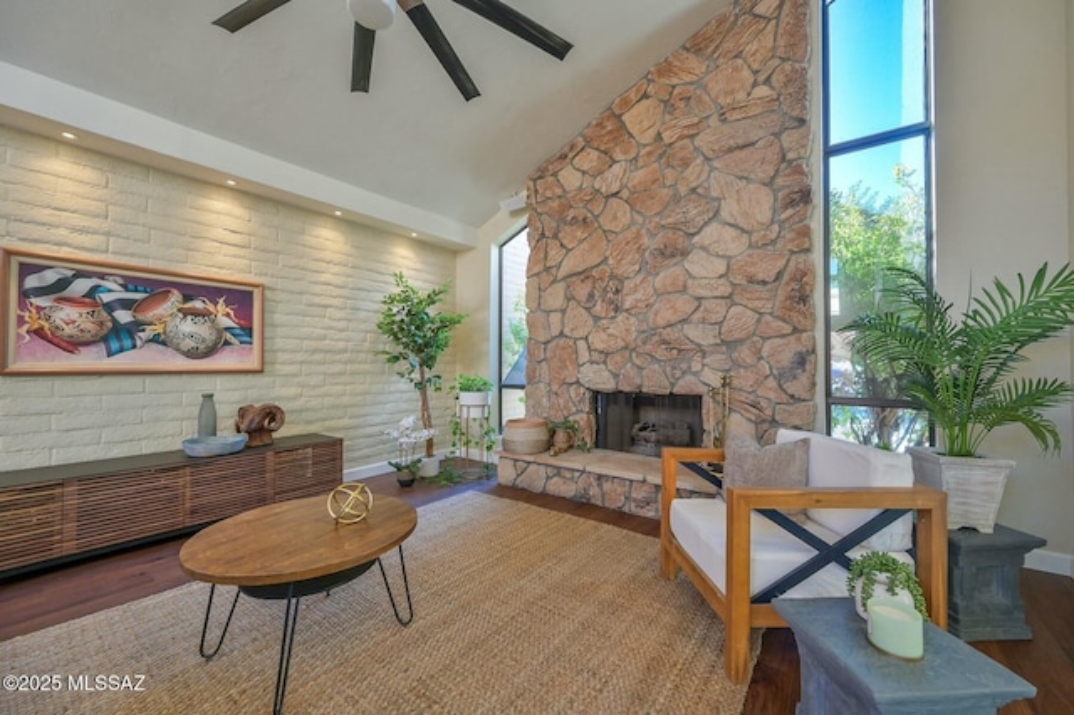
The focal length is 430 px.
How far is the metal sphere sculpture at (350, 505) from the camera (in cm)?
189.5
